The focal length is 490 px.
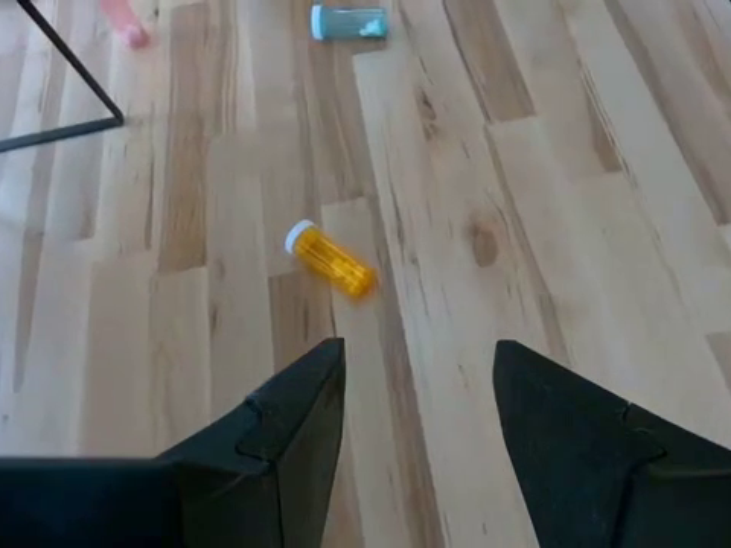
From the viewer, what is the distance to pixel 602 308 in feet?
1.001

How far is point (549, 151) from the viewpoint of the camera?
1.167ft

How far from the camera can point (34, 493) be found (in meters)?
0.035

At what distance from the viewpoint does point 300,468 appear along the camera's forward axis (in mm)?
65

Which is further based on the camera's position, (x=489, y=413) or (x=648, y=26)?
(x=648, y=26)

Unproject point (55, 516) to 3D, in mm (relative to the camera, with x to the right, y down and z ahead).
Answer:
(-22, 17, 35)

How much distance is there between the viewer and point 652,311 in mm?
300

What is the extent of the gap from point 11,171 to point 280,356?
298 millimetres

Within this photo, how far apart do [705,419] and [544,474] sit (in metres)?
0.257

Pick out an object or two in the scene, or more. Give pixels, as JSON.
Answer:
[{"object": "teal bottle", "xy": [349, 22]}]

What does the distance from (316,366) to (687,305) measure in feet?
0.971

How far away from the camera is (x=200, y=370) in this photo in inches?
12.91

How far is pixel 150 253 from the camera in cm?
37.0

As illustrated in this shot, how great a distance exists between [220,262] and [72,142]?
19.2 centimetres

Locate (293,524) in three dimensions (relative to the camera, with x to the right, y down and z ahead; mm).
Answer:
(-9, 32, 63)

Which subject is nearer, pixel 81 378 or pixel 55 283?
pixel 81 378

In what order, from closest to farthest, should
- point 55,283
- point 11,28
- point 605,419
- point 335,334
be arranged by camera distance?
1. point 605,419
2. point 335,334
3. point 55,283
4. point 11,28

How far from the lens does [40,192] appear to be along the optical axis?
1.345ft
